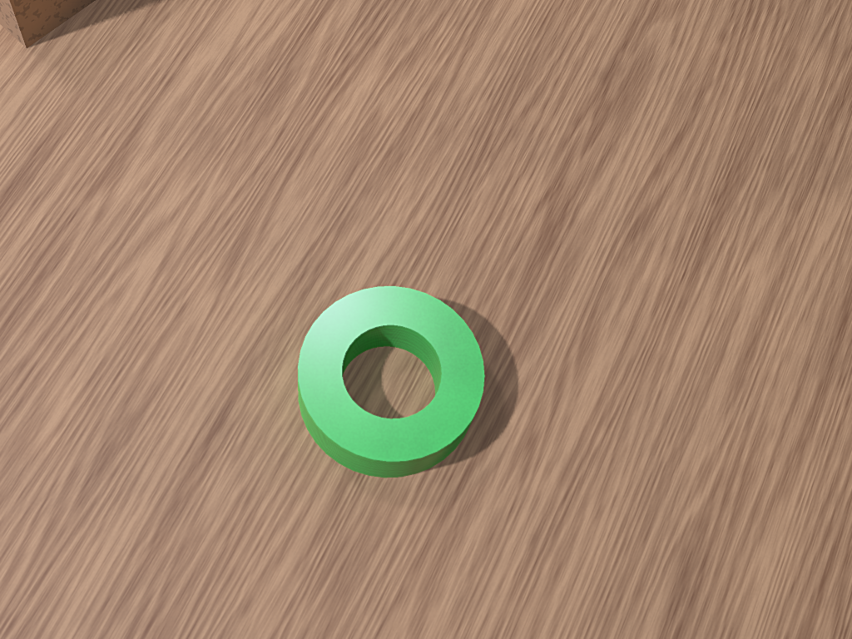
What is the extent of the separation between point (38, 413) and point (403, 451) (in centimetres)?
11.9

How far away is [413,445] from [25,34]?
0.685 ft

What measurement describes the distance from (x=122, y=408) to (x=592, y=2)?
0.793 ft

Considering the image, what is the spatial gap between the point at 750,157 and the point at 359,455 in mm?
195

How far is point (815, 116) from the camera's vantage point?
44.8 centimetres

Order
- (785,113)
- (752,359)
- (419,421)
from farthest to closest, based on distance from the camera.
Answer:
1. (785,113)
2. (752,359)
3. (419,421)

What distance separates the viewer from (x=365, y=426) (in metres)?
0.360

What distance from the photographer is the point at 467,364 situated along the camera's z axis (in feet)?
1.219

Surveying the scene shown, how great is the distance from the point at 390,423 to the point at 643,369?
0.095 metres

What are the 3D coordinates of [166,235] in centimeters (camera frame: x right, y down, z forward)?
(-9.0, -2.9, 39.9)

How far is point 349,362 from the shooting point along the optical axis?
38.7 centimetres

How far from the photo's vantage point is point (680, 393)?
0.396 meters

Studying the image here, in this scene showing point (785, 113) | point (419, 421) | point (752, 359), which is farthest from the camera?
point (785, 113)

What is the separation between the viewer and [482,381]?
1.213 ft

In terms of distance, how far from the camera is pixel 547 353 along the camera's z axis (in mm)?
397

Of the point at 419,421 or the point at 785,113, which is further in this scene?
the point at 785,113

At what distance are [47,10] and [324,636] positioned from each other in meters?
0.243

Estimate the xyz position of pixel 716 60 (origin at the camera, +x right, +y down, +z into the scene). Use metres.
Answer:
(0.114, -0.102, 0.453)

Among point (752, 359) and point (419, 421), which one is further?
point (752, 359)

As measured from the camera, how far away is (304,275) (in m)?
0.399

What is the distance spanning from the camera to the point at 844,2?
472 millimetres

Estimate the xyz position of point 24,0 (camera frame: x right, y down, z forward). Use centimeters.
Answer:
(-14.1, -11.2, 40.4)

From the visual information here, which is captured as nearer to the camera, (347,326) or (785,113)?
(347,326)
